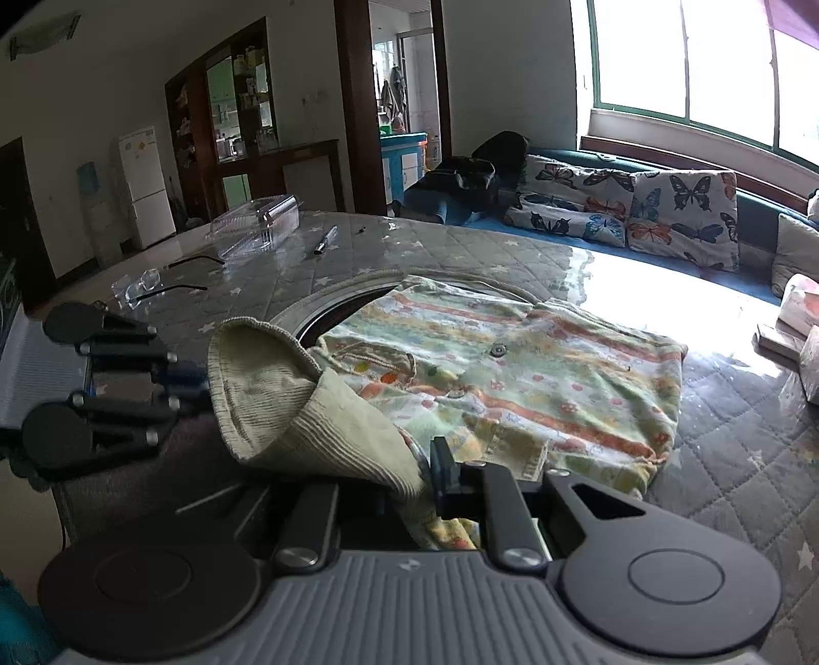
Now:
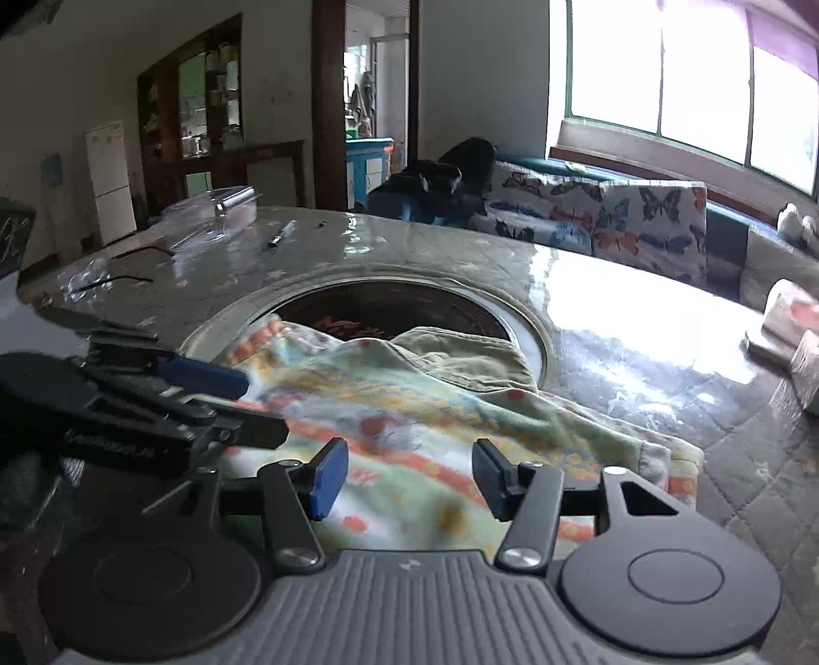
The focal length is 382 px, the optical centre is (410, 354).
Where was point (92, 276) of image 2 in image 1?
[147, 285]
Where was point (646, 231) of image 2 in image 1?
[678, 221]
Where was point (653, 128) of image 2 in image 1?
[681, 114]
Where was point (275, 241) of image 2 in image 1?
[319, 248]
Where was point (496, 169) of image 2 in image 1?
[529, 162]
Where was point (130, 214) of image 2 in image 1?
[168, 217]
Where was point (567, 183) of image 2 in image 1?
[599, 174]
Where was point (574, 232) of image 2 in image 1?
[608, 223]
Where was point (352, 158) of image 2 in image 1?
[388, 154]
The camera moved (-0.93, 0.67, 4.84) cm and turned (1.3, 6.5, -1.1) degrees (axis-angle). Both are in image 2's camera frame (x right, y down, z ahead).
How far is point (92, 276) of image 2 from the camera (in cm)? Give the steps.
In image 1: (147, 285)
Lens distortion: too large to triangulate
Depth ≈ 44.1 cm
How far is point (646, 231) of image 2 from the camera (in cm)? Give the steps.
In image 1: (678, 221)
Lens distortion: too large to triangulate
Depth ≈ 145.8 cm
